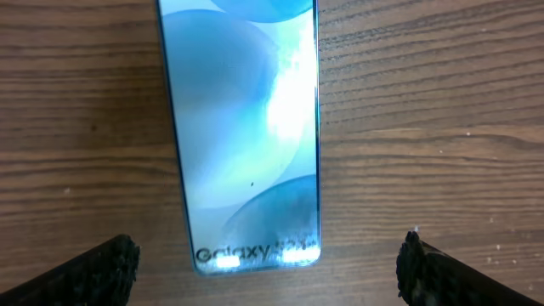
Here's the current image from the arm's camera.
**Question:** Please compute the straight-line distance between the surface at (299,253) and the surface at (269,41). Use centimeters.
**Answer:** 11.9 centimeters

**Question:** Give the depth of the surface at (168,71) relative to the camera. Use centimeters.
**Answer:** 13.3 centimeters

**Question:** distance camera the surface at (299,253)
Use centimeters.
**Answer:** 16.4 centimeters

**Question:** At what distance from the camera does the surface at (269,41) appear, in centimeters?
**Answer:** 13.4 centimeters

